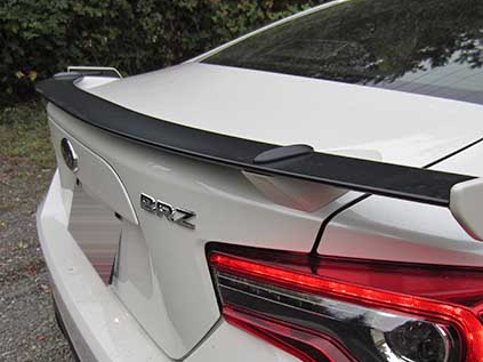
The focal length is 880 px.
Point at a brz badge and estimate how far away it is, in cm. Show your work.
Location: (167, 211)
Endpoints: (139, 199), (194, 225)
Size in the image = sqrt((194 - 139)^2 + (225 - 199)^2) = 61 px
Physical size ≈ 9.3 cm
Depth = focal length * physical size / size in the image = 880 * 9.3 / 61 = 134.2 cm
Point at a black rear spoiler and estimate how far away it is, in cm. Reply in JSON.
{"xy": [266, 154], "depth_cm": 119.4}
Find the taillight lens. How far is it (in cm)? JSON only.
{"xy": [393, 328], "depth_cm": 119.2}
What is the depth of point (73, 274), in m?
1.717
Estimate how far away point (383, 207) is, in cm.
120.5
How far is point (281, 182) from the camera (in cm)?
117.8
